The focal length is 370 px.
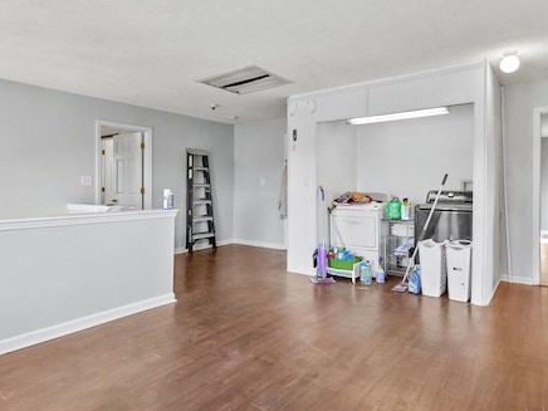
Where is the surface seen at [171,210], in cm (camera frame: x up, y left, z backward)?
(-5, 107, -389)

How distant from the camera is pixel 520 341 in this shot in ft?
9.77

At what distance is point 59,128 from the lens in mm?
4885

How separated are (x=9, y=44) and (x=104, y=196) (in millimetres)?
3478

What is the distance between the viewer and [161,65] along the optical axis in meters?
3.86

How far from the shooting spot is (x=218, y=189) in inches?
289

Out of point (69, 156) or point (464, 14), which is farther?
point (69, 156)

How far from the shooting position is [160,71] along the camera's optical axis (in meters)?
4.04

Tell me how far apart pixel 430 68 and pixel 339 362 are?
3073 mm

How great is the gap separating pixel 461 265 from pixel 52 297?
3843 millimetres

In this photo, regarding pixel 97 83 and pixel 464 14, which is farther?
pixel 97 83

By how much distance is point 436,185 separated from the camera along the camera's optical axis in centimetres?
508

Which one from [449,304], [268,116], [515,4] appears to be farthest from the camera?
[268,116]

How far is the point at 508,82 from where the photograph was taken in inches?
178

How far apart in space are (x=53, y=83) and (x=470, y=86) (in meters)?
4.79

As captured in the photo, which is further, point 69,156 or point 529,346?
point 69,156

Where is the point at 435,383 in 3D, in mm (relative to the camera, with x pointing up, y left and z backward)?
(-1084, -983, -2333)

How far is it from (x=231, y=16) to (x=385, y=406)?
2732 millimetres

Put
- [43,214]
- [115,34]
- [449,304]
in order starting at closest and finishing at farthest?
[115,34]
[449,304]
[43,214]

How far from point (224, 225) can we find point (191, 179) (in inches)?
49.9

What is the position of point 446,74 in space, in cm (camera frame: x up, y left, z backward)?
(138, -182, -392)

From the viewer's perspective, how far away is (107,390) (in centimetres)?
225

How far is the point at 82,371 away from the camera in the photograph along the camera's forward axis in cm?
247
